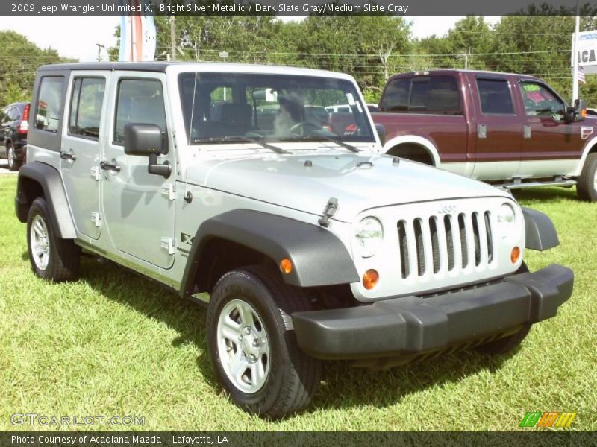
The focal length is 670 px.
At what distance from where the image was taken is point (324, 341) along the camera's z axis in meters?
2.88

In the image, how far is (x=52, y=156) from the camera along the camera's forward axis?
5.58 meters

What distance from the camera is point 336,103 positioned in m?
4.82

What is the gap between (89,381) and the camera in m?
3.80

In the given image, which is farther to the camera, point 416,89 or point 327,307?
point 416,89

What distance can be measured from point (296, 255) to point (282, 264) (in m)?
0.08

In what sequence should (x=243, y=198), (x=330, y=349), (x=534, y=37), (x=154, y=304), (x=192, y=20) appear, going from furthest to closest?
(x=534, y=37), (x=192, y=20), (x=154, y=304), (x=243, y=198), (x=330, y=349)

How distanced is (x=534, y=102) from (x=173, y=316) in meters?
7.29

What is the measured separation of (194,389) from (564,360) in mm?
2188

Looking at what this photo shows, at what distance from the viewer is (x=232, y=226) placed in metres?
3.33

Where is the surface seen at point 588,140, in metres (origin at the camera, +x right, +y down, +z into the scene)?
(4.58, -1.31, 10.65)

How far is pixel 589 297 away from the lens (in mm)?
5199

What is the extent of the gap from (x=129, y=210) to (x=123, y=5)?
20.0 feet

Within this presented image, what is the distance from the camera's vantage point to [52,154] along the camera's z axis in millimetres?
5582

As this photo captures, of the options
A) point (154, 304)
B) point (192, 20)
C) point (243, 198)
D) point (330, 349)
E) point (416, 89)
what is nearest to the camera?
point (330, 349)

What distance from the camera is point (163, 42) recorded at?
196 feet

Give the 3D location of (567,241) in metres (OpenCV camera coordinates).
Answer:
(2.99, 0.19, 7.49)

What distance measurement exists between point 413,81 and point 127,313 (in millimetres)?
6334

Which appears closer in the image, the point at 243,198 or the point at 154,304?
the point at 243,198

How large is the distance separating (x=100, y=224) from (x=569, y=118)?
25.8 ft

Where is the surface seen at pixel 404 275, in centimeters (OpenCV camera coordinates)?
(50, 25, 319)

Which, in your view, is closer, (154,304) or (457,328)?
(457,328)

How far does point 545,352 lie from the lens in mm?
4172
